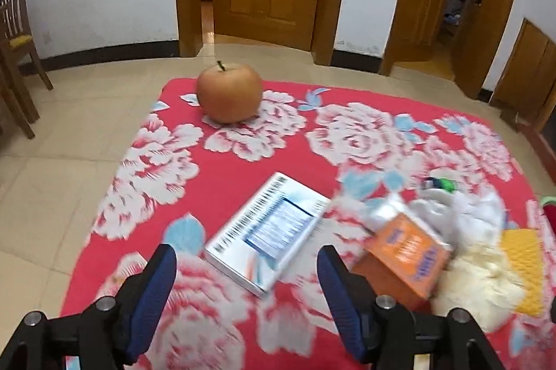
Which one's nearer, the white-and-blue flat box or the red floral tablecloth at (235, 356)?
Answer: The red floral tablecloth
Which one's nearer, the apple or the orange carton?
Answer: The orange carton
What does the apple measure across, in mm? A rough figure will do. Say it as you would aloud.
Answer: Sixty-nine millimetres
